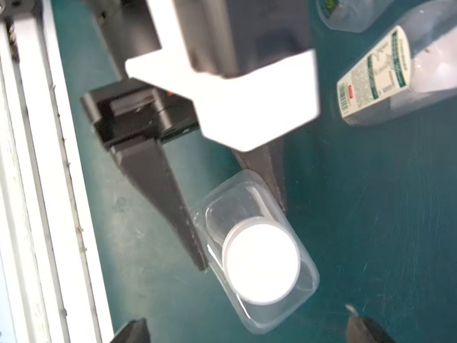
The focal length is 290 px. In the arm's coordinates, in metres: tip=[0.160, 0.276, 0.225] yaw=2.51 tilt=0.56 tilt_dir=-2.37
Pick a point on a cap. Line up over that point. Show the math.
Cap: pixel (261, 264)
Going straight down, the gripper lands at: (235, 294)
Error right in the picture ≈ 0.012 m
Error up in the picture ≈ 0.014 m
Picture right, in the arm's axes = (cos(yaw), sin(yaw)) = (cos(2.51), sin(2.51)) = (-0.807, 0.590)
Picture up, in the arm's axes = (-sin(yaw), cos(yaw)) = (-0.590, -0.807)
Move = error right × picture right + error up × picture up = 0.012 × (-0.807, 0.590) + 0.014 × (-0.590, -0.807) = (-0.018, -0.004) m
Goal = tip + move = (0.160, 0.276) + (-0.018, -0.004) = (0.142, 0.272) m
Distance to move = √((-0.018)² + (-0.004)²) = 0.018 m
Lined up to begin with (within 0.02 m)? 0.018 < 0.02, so yes
